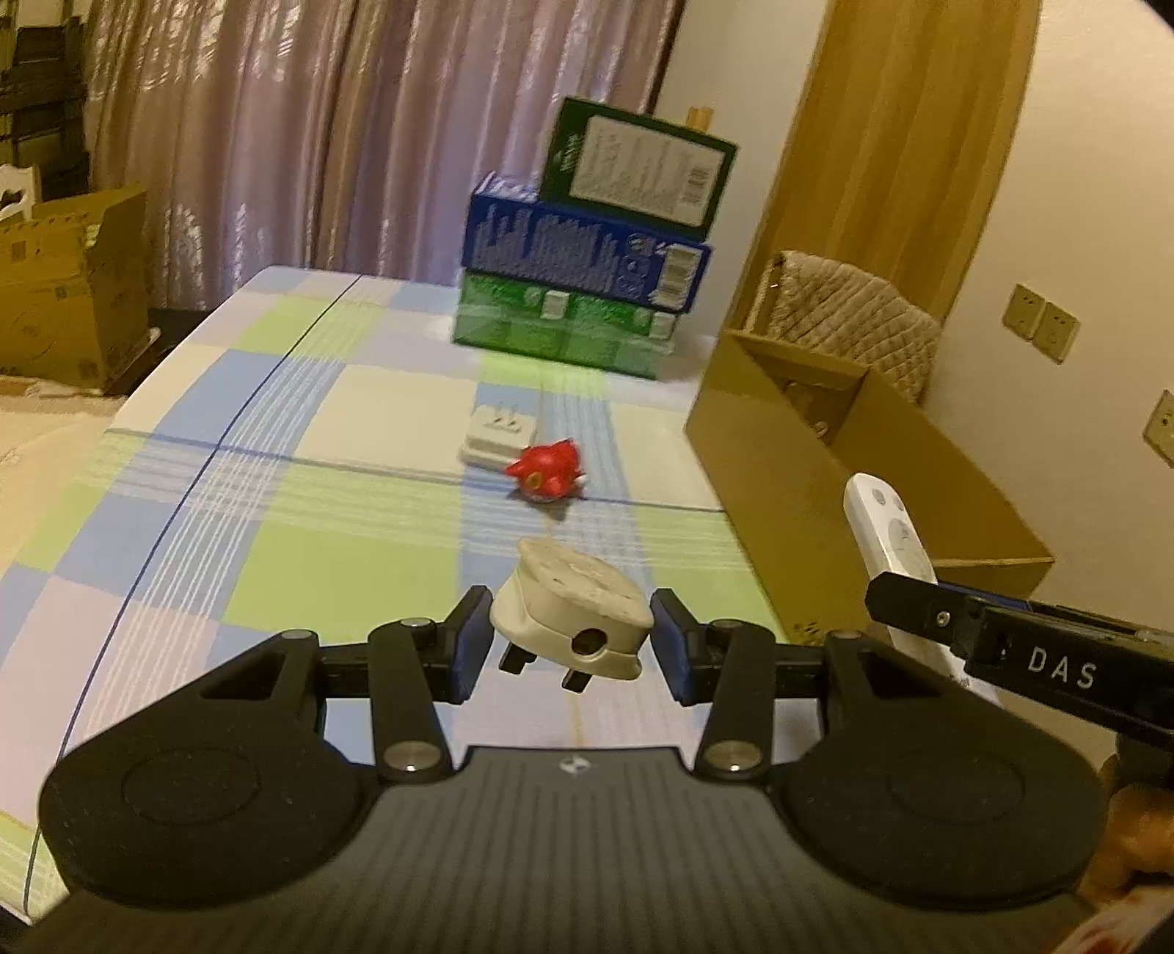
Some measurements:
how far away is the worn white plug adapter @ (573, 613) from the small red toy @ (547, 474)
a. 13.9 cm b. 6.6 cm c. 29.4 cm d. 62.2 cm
c.
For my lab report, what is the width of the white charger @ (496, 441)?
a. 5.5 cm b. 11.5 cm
a.
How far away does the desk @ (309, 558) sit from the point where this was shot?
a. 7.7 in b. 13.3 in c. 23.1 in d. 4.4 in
b.
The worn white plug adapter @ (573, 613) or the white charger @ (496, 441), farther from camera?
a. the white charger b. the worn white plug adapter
a.
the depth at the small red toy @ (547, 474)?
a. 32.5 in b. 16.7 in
b.
